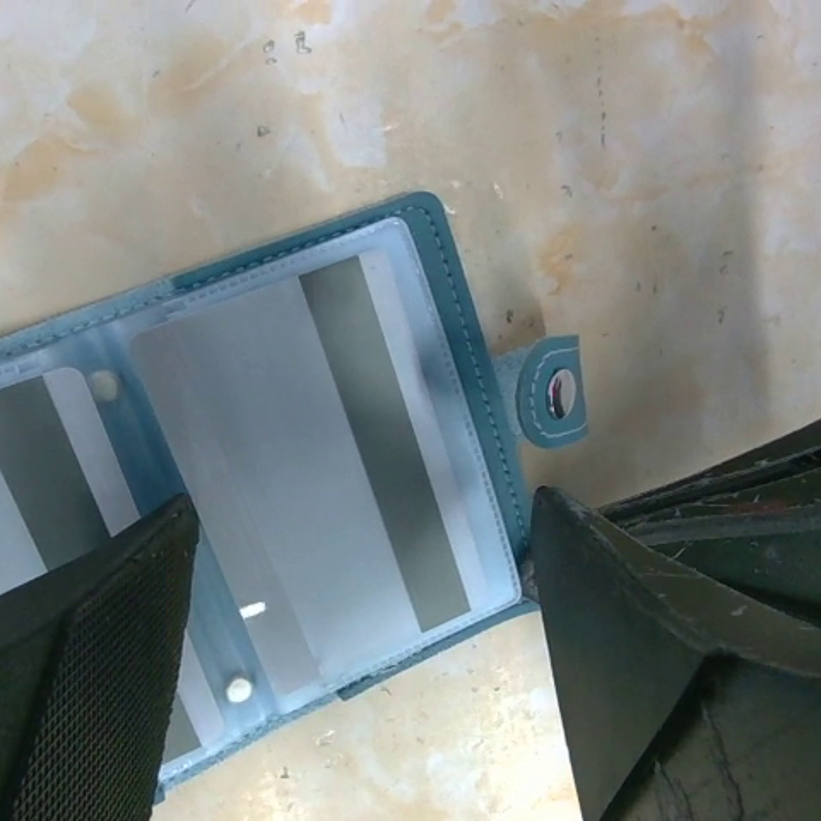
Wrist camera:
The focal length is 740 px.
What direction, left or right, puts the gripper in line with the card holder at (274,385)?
left

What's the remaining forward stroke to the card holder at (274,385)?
about 2.0 centimeters

